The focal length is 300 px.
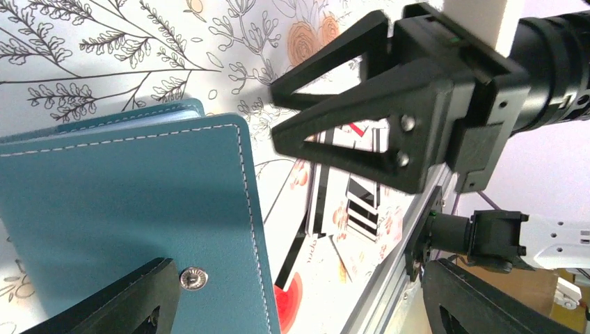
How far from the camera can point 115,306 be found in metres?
0.07

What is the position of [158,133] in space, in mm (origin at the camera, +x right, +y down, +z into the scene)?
(-39, -9, 85)

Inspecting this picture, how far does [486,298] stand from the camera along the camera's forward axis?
0.07 m

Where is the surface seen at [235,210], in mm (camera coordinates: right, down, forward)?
(-19, 14, 94)

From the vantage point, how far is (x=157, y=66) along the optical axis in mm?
129

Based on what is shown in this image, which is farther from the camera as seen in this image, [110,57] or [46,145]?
[110,57]

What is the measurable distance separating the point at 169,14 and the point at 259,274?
11.6 cm

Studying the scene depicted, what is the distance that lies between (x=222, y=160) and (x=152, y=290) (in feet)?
0.13

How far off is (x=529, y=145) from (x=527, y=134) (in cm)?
2.5

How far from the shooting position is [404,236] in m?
0.44

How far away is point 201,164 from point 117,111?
0.06 m

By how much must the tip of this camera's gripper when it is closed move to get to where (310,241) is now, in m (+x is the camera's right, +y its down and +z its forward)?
(0.010, 0.025, 0.145)

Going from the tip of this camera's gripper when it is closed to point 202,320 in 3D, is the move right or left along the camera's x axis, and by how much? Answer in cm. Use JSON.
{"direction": "left", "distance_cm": 3.5}

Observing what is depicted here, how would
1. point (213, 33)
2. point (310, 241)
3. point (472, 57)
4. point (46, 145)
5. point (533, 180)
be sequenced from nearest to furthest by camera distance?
point (46, 145)
point (472, 57)
point (213, 33)
point (310, 241)
point (533, 180)

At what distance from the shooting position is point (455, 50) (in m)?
0.13

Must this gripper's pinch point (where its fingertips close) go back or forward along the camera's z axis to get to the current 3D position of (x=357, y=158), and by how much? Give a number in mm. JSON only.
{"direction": "forward", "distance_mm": 60}

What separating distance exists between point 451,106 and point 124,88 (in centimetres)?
13.0

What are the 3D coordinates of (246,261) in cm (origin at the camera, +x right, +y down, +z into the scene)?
(-1.7, 3.2, 10.2)

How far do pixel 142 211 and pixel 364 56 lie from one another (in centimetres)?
13.8

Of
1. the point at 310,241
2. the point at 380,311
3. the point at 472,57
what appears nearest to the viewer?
the point at 472,57

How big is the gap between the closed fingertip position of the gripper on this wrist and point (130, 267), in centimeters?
5.6

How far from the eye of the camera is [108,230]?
0.302 ft

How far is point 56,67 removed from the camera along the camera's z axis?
10.1 centimetres

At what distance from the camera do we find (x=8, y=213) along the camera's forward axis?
0.291 feet

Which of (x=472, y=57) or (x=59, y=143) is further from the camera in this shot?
(x=472, y=57)

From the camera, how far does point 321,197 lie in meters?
0.24
